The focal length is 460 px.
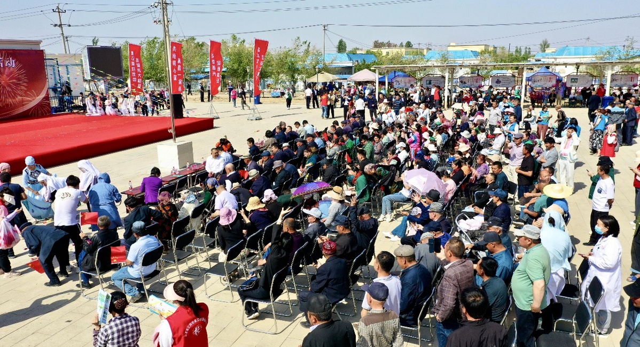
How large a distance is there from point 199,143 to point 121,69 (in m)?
21.3

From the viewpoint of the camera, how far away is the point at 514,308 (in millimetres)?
5840

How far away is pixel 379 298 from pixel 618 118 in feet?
50.7

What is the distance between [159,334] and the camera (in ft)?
12.5

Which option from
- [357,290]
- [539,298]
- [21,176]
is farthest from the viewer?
[21,176]

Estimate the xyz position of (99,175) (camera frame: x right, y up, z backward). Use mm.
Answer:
(-4329, -42, -9109)

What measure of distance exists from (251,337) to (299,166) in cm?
686

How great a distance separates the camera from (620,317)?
5691 millimetres

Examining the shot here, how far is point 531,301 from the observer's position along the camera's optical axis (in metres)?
4.46

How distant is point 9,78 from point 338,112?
17.8m

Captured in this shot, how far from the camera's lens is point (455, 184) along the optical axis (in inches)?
342

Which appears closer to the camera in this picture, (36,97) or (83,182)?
(83,182)

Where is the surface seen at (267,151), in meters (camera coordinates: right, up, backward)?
(-1.26, 0.53, -11.21)

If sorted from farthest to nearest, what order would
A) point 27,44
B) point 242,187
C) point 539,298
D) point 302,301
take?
point 27,44
point 242,187
point 302,301
point 539,298

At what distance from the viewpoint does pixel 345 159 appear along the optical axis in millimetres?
13109

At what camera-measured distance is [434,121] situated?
17234 mm

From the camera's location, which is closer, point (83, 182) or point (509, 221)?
point (509, 221)

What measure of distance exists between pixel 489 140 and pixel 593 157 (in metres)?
3.75

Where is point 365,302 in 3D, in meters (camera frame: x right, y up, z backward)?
(0.42, -1.18, -4.25)

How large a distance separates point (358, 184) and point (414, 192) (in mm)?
1503

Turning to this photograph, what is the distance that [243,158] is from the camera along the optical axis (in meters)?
11.7

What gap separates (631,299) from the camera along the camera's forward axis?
4098 millimetres

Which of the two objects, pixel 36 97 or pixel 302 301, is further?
pixel 36 97
